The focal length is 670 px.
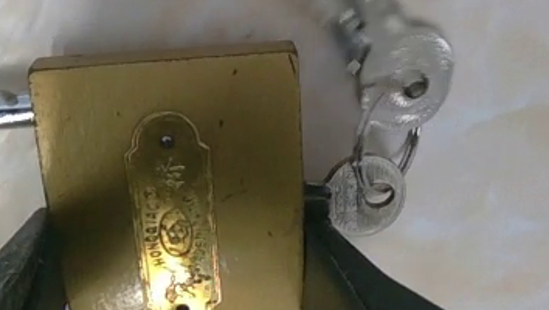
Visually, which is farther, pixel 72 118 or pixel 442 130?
pixel 442 130

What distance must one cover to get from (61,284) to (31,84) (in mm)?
39

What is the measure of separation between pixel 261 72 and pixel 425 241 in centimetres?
6.5

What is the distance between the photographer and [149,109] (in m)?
0.122

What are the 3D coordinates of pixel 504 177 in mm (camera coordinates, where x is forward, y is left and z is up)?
(158, -52, -5)

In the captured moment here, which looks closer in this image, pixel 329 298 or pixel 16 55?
pixel 329 298

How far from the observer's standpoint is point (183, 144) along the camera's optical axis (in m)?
0.125

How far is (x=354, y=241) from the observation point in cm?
16.0

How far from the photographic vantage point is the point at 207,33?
136 millimetres

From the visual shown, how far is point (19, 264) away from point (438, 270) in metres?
0.101

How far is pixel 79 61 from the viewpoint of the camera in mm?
122

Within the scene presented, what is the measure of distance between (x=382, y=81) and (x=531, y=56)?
3.2 centimetres

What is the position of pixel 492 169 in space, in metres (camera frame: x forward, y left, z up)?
(0.157, -0.049, -0.003)

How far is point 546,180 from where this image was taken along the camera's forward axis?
160 millimetres

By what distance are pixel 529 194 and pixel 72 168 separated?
4.08 inches

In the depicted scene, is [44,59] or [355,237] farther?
[355,237]

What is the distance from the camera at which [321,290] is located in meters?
0.115

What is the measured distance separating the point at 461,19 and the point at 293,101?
0.139 ft

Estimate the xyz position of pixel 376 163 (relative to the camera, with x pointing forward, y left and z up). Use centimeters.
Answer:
(15.2, -2.2, -0.2)

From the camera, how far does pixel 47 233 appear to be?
4.99 inches

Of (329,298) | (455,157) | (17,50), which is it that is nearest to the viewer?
(329,298)

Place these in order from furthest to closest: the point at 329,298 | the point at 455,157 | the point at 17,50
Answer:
1. the point at 455,157
2. the point at 17,50
3. the point at 329,298

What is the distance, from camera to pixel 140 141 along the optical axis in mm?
124
